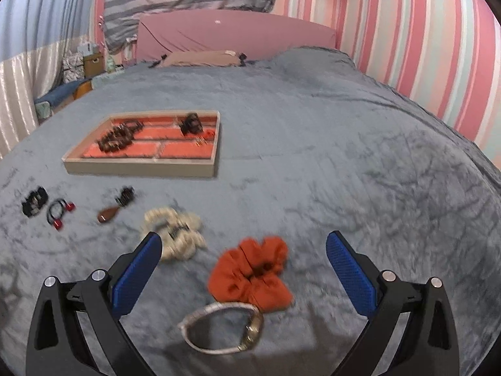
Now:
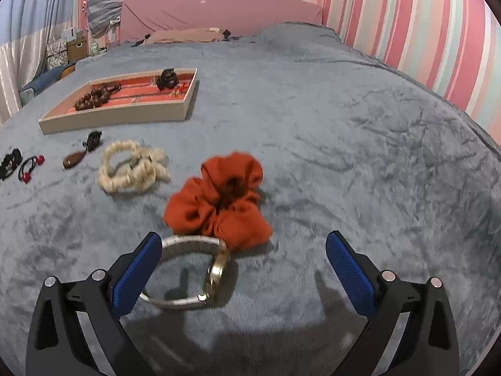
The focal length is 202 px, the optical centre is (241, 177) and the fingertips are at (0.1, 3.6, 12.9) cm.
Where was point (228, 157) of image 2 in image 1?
[261, 242]
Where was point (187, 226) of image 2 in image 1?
[229, 298]
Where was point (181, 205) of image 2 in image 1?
[222, 279]
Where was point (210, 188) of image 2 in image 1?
[245, 264]
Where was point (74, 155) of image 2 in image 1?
[108, 211]
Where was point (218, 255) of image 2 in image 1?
[254, 318]
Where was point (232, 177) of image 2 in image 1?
[265, 261]
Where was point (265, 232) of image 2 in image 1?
[287, 298]
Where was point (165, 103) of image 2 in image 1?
[194, 163]
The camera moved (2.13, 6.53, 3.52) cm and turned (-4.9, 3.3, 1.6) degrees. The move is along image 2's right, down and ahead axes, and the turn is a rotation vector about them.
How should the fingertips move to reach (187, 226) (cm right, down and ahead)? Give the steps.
Match in image 1: (229, 298)
Lens distortion: too large to triangulate
Depth: about 14.1 cm
Right of the camera: about -4.0 cm
Down from the camera: about 3.6 cm
Offset = (right, down, depth) - fingertips = (-4.0, 3.6, 14.1) - (0.1, 3.6, 12.9) = (-4.1, 0.0, 1.2) cm
Between the fingers? maybe
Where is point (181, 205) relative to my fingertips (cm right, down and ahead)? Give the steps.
Match in image 1: (222, 279)
Lens distortion: too large to triangulate
Depth: about 15.7 cm
Right of the camera: about -4.9 cm
Down from the camera: about 2.3 cm
Offset = (right, down, depth) - fingertips = (-4.9, 2.3, 15.7) - (0.1, 3.6, 12.9) = (-5.0, -1.3, 2.8) cm
Between the fingers? no
